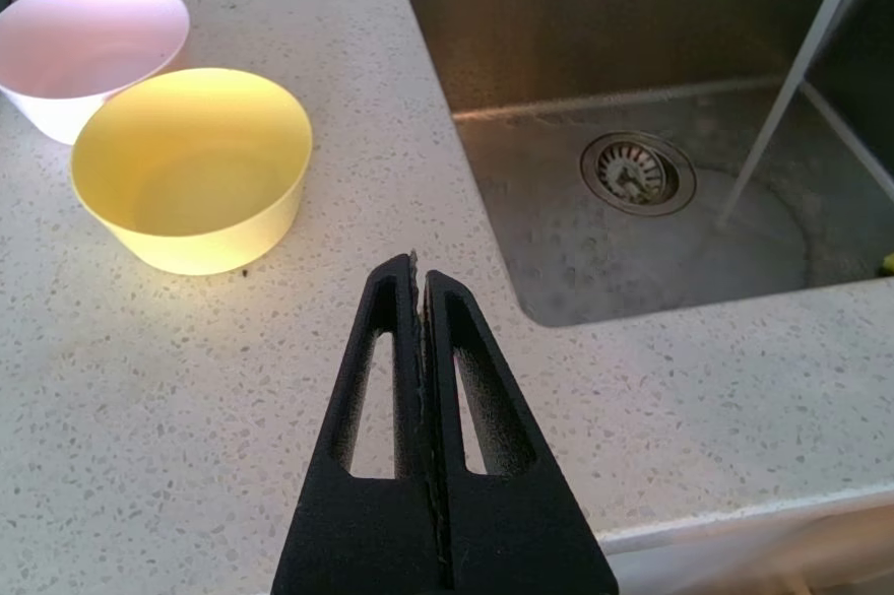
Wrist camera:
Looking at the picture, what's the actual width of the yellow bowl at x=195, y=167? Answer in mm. Around 114mm across.
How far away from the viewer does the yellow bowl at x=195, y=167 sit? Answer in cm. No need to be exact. Somewhere near 37cm.
